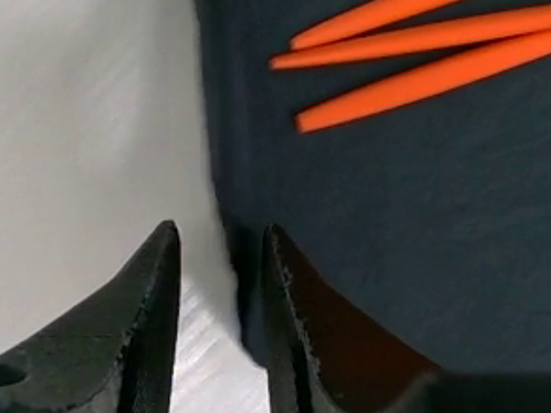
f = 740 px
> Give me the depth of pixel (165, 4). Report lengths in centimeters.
From where the picture was taken, pixel (165, 4) is about 16.9 centimeters away.
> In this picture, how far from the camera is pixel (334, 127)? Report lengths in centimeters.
The distance between the lens and pixel (334, 127) is 18.9 centimeters.
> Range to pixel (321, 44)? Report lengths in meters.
Pixel (321, 44) is at a depth of 0.184 meters.
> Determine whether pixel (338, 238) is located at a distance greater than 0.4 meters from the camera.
no
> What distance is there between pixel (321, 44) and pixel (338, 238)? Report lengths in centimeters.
Going straight from pixel (321, 44) to pixel (338, 238) covers 5.0 centimeters.
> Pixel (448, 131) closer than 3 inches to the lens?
no
